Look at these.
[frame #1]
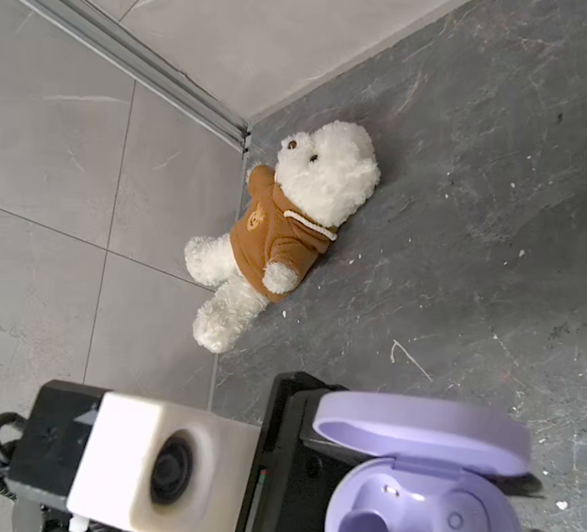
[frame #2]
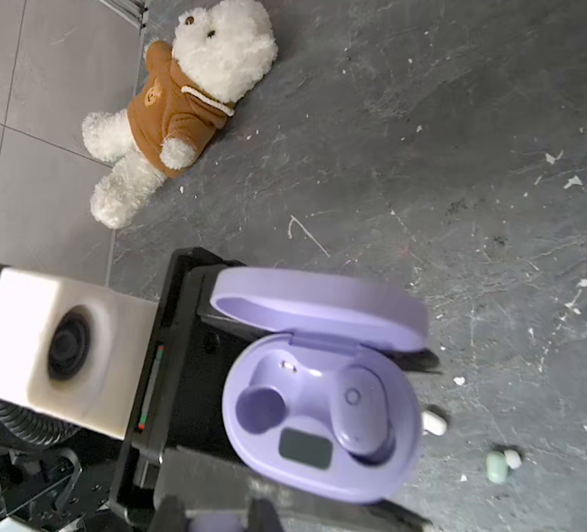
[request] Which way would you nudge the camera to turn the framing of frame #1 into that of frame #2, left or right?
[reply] Right
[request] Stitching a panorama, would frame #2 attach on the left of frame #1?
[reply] No
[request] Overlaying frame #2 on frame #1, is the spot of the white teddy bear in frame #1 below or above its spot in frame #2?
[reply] Below
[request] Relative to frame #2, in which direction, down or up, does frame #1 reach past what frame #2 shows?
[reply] Up
